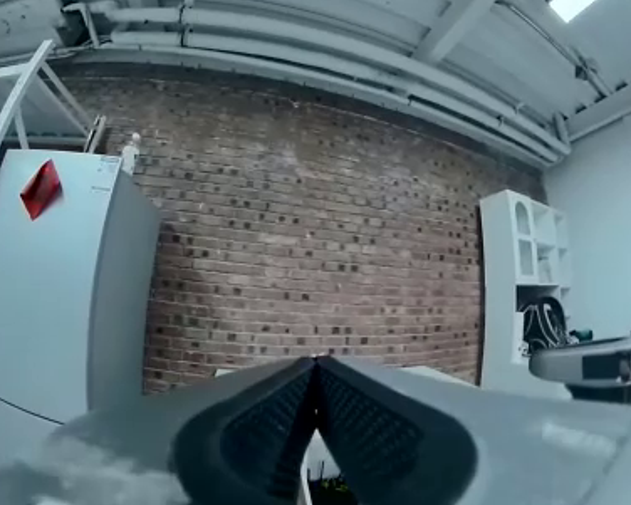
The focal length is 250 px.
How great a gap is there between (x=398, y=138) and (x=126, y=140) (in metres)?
1.73

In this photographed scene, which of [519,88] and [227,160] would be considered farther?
[519,88]

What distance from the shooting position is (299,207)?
1.36 m

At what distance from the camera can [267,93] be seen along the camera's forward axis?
4.546 feet

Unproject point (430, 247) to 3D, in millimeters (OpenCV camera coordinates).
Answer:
(742, -23, 1566)

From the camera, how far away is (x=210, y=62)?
4.191 ft

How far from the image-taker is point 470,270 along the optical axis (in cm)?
164.5

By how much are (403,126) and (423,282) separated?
109.9 cm

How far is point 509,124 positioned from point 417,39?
1022 mm

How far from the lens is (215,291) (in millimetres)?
1191

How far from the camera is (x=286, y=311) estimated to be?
1276 mm

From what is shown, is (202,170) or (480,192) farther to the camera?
(480,192)

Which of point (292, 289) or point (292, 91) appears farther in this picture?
point (292, 91)

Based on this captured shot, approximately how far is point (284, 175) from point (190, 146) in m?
0.56

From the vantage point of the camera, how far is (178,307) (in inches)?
44.60

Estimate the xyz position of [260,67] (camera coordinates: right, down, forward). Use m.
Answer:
(-0.343, -1.174, 1.339)

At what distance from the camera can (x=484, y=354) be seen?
5.009 ft

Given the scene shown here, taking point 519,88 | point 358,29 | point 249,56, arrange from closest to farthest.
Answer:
point 249,56, point 358,29, point 519,88

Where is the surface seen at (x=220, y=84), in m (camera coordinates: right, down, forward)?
(-0.592, -1.042, 1.310)

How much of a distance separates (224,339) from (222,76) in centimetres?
156.5

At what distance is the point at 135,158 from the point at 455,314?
1.95 m

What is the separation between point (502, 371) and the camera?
1.36 meters

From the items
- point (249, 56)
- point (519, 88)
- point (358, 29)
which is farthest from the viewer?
point (519, 88)
